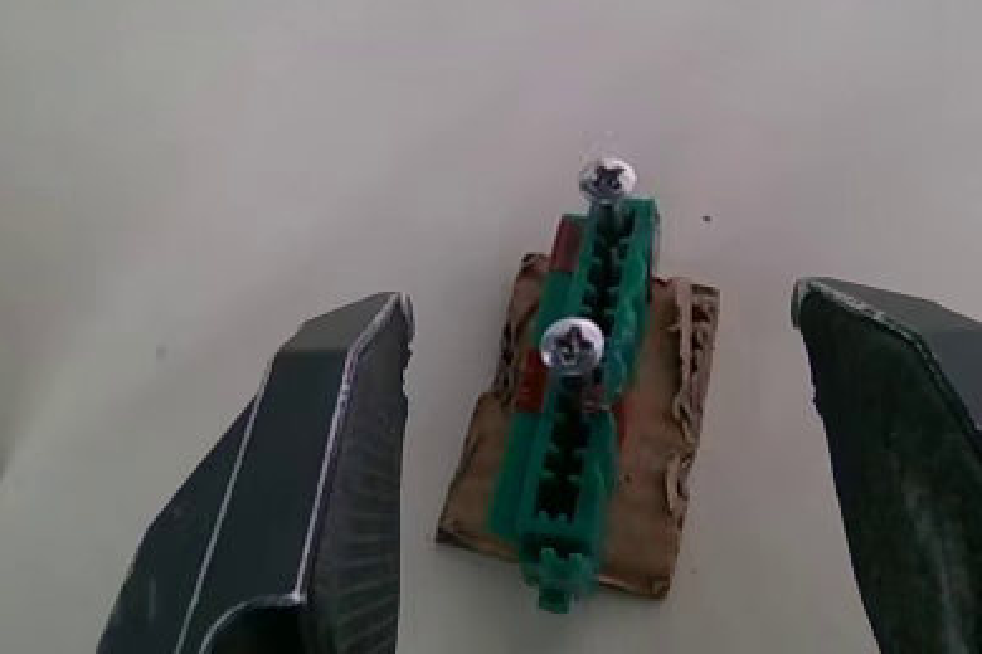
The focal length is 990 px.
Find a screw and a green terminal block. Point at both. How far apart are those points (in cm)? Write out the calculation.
Screw: at (575, 343), depth ≈ 10.9 cm
Green terminal block: at (557, 479), depth ≈ 10.7 cm
Difference across the image ≈ 1.5 cm
Depth difference = 10.9 - 10.7 = 0.2 cm
Distance = √(difference across the image² + depth difference²) = √(1.5² + 0.2²) = 1.5 cm
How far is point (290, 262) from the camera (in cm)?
14.2
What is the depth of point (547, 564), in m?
0.10
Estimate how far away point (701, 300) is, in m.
0.13
